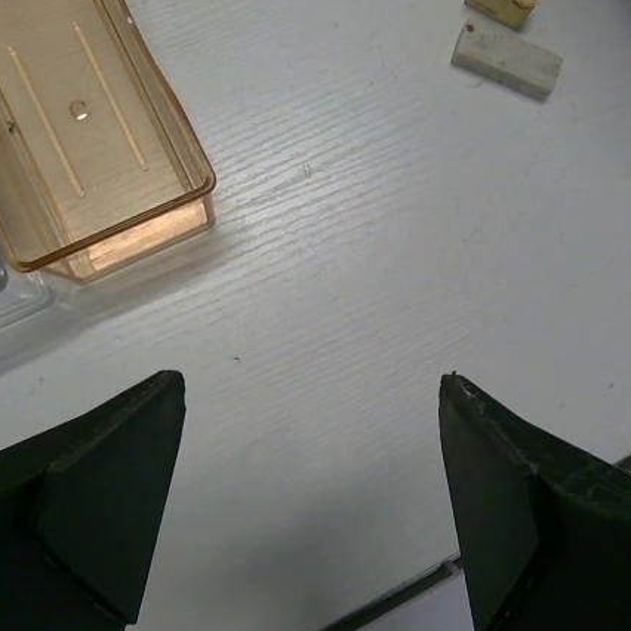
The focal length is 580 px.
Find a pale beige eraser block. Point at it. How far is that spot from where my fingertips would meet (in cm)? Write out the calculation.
Where the fingertips would meet: at (308, 386), depth ≈ 14.9 cm
Pale beige eraser block: at (491, 52), depth ≈ 29.2 cm
Ahead = object depth - fingertip depth = 29.2 - 14.9 = 14.3 cm
Right of the fingertips ≈ 8.7 cm
Down from the fingertips ≈ -15.2 cm
Total distance = √(ahead² + right² + down²) = √(14.3² + 8.7² + (-15.2)²) = 22.6 cm
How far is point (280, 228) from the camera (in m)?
0.28
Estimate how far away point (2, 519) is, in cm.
7.0
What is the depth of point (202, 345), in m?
0.28
